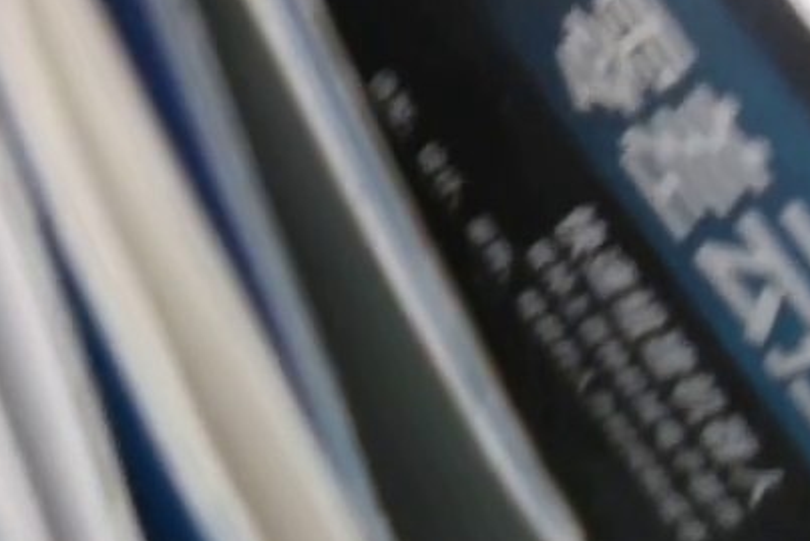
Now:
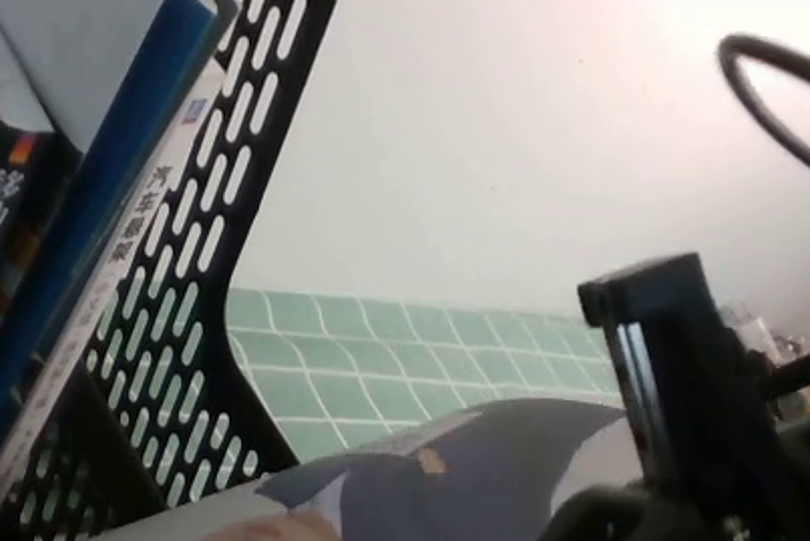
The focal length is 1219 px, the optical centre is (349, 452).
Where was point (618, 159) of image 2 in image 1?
out of view
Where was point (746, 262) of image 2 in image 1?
out of view
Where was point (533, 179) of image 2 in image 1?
out of view
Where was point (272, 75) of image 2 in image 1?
out of view
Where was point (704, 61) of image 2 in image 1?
out of view
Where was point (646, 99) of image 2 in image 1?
out of view
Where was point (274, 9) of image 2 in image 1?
out of view
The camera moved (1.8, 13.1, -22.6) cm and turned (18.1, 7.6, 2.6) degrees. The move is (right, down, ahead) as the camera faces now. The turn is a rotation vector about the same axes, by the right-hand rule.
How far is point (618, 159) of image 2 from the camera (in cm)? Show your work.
Match in image 1: out of view, so can't triangulate
Depth by eye ≈ 88.7 cm
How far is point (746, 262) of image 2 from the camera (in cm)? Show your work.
Match in image 1: out of view, so can't triangulate
Depth by eye ≈ 114.2 cm
